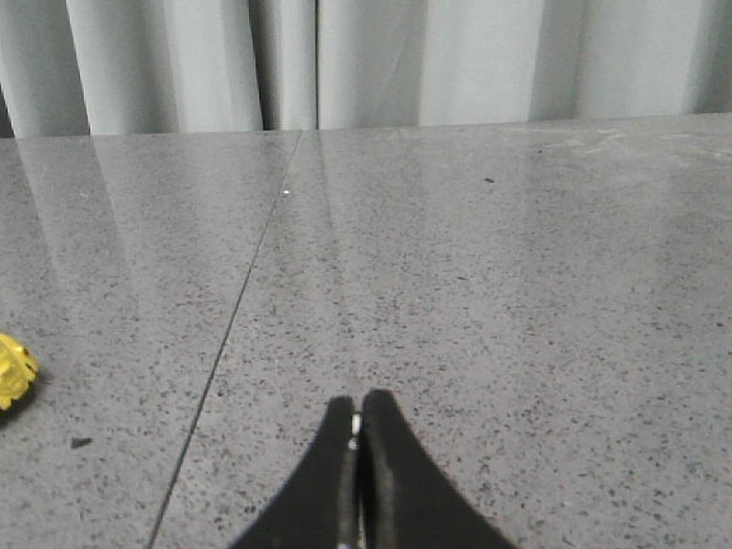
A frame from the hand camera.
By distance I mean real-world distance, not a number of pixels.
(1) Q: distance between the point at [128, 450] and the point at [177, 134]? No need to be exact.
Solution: Estimated: 492 mm.
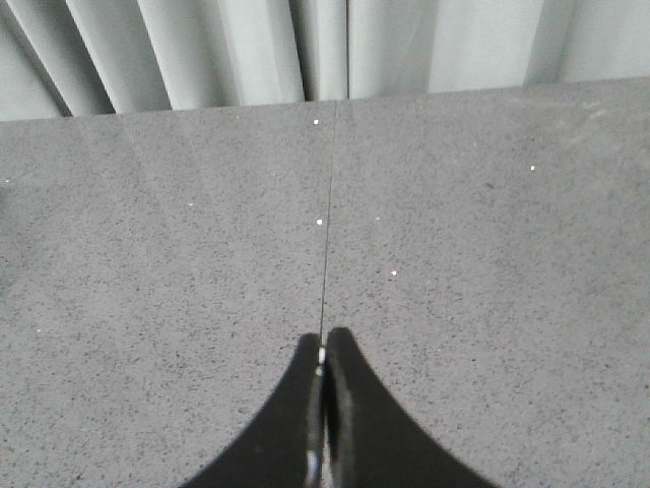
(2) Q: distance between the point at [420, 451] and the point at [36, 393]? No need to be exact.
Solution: Estimated: 428 mm.
